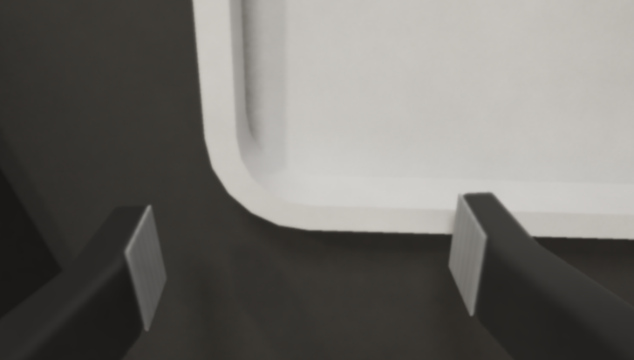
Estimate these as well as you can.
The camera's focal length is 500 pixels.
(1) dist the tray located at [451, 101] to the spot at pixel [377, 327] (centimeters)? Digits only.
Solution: 8.3
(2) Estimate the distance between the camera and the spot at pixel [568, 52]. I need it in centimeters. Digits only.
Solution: 12.4
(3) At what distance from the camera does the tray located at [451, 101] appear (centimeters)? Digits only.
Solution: 13.0
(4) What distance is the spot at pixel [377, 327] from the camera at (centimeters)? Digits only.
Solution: 17.1
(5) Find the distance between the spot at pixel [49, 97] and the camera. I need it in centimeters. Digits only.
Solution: 13.4
